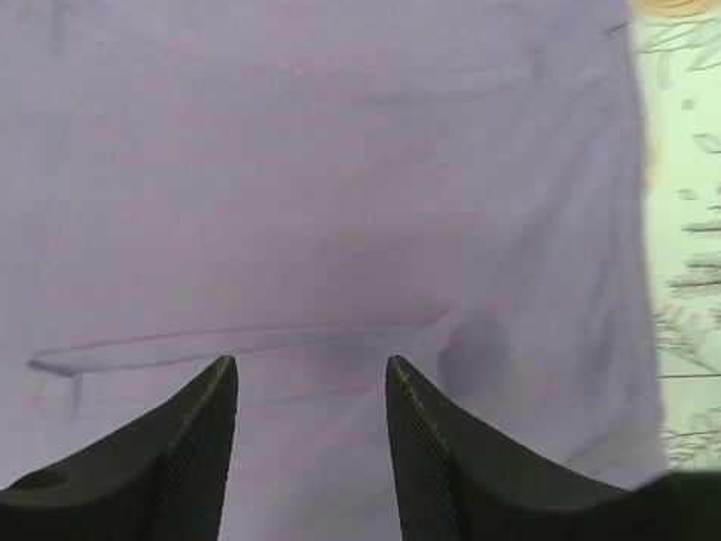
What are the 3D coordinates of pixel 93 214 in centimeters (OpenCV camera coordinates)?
(-11.2, -2.3, 24.4)

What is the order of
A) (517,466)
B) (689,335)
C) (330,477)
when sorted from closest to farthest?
(517,466)
(689,335)
(330,477)

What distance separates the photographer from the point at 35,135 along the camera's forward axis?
248mm

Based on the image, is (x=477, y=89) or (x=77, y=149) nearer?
(x=477, y=89)

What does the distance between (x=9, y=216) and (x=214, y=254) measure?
9.8 cm

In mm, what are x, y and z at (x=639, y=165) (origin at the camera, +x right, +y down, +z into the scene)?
(93, -35, 210)

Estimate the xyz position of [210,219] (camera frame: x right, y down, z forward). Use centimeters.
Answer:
(-6.0, -2.0, 23.5)

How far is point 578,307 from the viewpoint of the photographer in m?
0.214

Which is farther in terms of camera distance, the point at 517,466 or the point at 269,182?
the point at 269,182

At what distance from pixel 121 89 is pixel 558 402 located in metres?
0.208

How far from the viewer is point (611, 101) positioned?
8.28 inches

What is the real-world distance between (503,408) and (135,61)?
0.646ft

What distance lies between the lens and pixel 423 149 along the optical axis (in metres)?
0.221

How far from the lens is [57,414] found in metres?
0.250

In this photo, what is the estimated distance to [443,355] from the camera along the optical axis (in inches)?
8.73

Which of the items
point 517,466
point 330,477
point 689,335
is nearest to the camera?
point 517,466

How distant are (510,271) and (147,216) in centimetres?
14.4

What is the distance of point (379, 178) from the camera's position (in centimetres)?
22.4

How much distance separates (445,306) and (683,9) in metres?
0.124

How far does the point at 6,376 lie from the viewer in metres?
0.254

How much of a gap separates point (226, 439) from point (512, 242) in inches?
5.12

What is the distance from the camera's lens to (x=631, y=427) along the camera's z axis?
0.694ft

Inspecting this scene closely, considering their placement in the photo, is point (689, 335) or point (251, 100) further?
point (251, 100)
